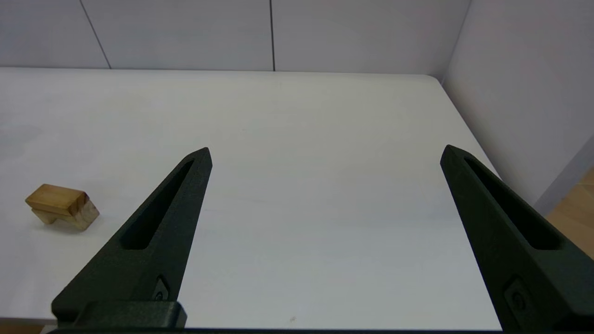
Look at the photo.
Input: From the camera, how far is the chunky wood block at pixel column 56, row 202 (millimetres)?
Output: Close to 348 mm.
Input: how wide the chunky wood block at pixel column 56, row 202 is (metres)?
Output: 0.04 m, roughly.
